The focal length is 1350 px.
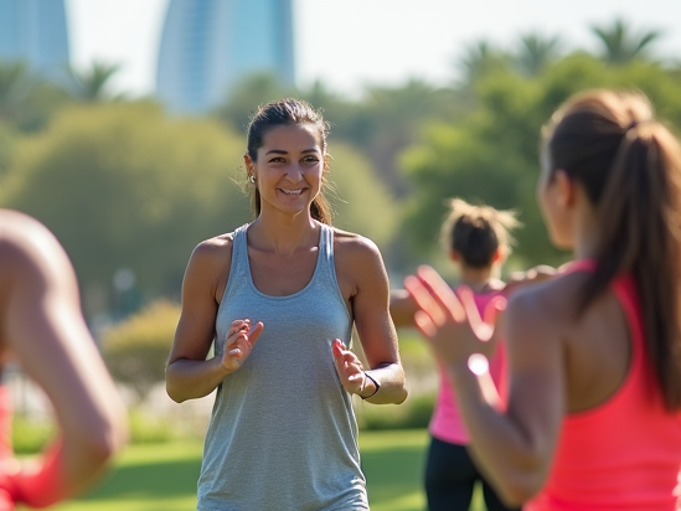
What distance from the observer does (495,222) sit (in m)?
7.50

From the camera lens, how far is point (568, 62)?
153 ft

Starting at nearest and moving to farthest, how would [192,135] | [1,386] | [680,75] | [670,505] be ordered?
[1,386] → [670,505] → [680,75] → [192,135]

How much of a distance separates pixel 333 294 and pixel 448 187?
4298 centimetres

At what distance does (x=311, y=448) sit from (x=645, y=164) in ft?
5.73

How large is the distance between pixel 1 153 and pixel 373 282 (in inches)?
2588

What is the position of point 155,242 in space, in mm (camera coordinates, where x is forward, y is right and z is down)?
(62715, -8641, -613)

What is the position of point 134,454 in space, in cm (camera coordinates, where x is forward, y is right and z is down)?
(2264, -349, 338)

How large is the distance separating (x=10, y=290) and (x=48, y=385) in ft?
0.58

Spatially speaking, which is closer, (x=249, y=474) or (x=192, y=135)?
(x=249, y=474)

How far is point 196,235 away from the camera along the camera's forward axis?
63.9 metres

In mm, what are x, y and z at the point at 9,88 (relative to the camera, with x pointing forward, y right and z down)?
(74168, -18393, -9285)

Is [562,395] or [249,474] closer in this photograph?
[562,395]

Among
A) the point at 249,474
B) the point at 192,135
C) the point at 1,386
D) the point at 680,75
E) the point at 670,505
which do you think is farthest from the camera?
the point at 192,135

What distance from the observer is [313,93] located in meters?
79.0

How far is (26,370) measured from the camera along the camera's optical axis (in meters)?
2.29

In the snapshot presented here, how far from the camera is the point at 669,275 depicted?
2.84m

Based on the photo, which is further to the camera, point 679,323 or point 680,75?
point 680,75

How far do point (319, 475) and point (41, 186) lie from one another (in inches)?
2277

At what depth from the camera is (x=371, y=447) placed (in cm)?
2258

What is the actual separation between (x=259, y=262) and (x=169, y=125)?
60.0m

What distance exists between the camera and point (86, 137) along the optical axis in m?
61.0

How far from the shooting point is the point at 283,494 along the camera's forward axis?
13.8 feet
